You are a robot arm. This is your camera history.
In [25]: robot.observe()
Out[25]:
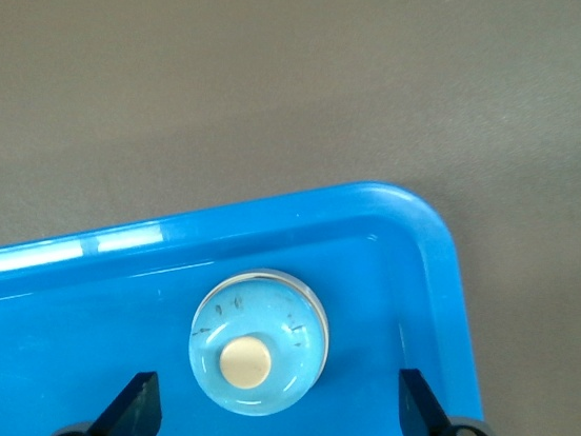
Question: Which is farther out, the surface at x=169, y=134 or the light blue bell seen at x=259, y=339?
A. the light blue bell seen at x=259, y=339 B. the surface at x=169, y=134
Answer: B. the surface at x=169, y=134

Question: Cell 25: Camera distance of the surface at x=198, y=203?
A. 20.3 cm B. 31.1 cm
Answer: A. 20.3 cm

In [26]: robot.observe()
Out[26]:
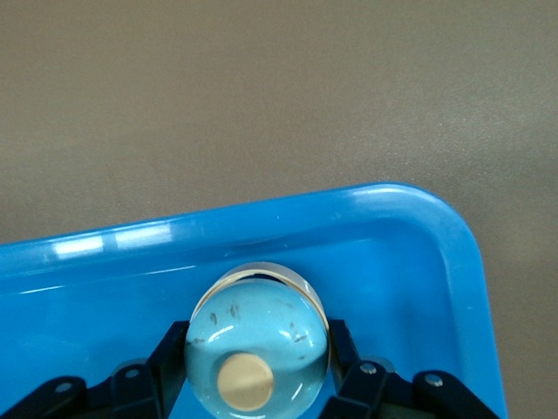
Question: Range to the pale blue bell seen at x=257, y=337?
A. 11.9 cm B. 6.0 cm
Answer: A. 11.9 cm

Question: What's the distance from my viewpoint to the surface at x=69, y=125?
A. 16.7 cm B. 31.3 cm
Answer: A. 16.7 cm

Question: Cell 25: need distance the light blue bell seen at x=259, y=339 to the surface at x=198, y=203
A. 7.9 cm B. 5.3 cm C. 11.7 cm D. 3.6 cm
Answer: A. 7.9 cm

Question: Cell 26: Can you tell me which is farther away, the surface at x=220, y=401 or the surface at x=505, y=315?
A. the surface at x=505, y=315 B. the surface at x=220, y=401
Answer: A. the surface at x=505, y=315

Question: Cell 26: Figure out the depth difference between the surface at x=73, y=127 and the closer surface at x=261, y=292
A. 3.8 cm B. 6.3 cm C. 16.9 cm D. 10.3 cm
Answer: A. 3.8 cm

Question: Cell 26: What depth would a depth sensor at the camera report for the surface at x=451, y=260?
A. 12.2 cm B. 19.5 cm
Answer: A. 12.2 cm

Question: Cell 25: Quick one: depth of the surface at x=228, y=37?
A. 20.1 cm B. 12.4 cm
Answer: A. 20.1 cm

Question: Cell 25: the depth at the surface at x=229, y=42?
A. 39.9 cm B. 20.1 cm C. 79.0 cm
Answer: B. 20.1 cm

